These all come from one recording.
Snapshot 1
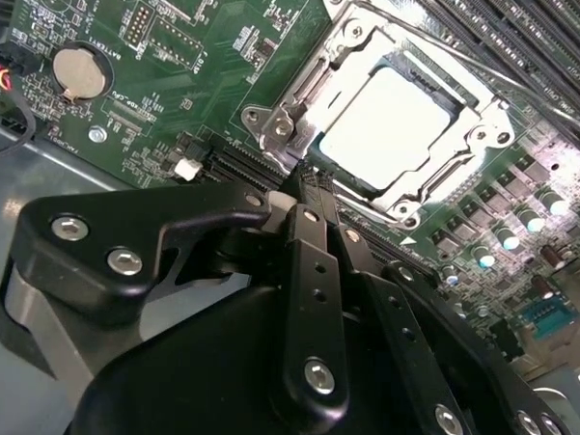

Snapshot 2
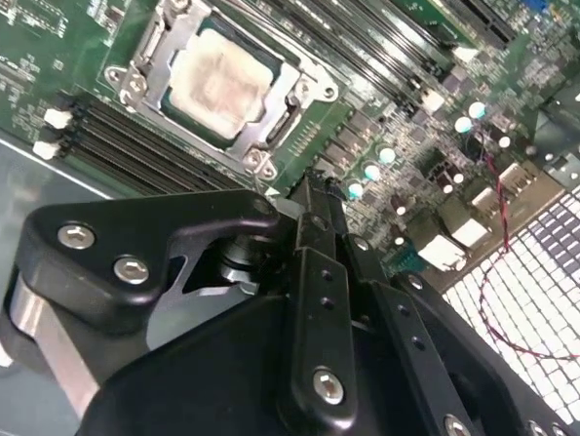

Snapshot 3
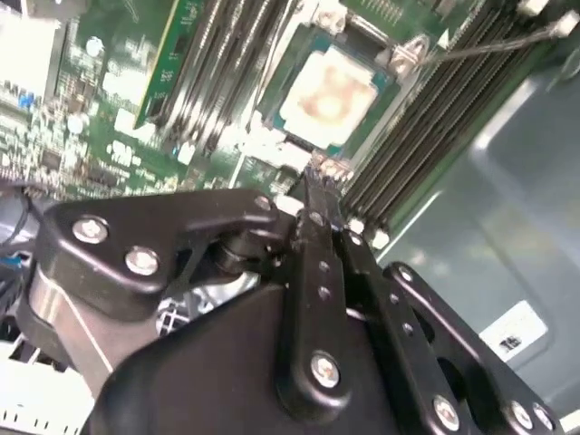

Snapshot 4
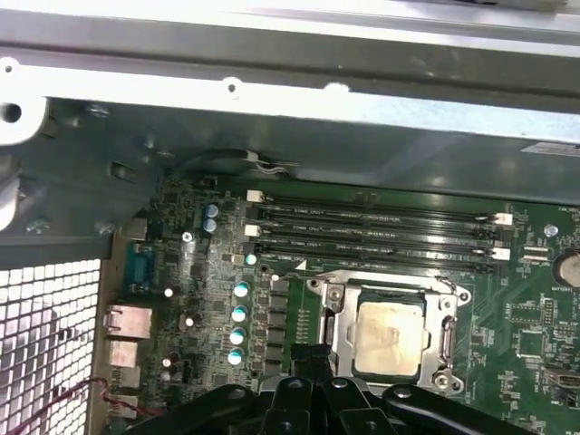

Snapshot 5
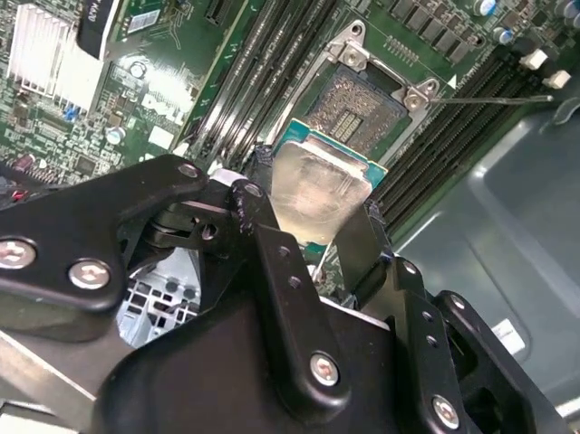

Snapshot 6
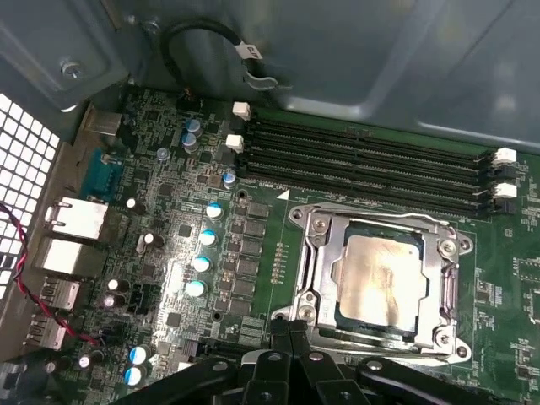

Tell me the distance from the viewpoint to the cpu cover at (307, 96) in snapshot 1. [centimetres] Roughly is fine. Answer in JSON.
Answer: {"value_cm": 15}
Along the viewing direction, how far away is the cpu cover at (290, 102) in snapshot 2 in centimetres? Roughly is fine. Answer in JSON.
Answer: {"value_cm": 20}
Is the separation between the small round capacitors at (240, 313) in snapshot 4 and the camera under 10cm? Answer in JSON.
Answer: {"value": false}
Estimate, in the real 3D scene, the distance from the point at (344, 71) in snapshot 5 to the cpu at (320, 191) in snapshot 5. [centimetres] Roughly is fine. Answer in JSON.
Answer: {"value_cm": 9}
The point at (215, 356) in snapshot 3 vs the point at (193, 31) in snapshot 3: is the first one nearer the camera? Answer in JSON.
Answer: {"value": true}
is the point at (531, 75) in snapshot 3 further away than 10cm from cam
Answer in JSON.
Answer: {"value": true}
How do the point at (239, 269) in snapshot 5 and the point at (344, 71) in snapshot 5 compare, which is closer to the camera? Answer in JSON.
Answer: {"value": "point at (239, 269) in snapshot 5"}
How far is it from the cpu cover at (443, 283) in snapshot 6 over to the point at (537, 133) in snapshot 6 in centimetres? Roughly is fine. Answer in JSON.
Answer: {"value_cm": 10}
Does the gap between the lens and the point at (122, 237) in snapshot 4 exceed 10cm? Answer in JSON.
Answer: {"value": true}
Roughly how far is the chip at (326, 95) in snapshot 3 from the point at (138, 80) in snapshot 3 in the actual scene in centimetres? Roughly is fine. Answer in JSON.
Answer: {"value_cm": 10}
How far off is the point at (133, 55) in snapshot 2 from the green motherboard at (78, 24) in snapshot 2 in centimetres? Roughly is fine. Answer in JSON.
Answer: {"value_cm": 3}
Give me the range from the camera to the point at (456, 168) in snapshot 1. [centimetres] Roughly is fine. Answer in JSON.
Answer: {"value_cm": 17}
